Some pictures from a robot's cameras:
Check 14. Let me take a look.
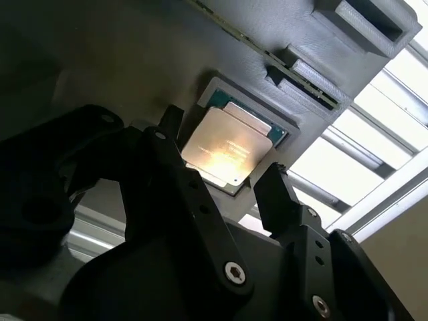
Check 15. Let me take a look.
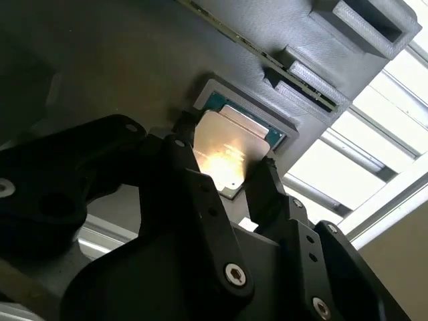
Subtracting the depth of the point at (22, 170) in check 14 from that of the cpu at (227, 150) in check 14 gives 8.3 cm.
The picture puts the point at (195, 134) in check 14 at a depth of 14.4 cm.
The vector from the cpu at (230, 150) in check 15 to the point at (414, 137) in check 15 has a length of 12.0 cm.
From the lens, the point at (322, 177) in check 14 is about 18.5 cm away.
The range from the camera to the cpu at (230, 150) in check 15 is 14.6 cm.
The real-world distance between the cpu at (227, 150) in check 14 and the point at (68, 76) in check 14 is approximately 9.6 cm.
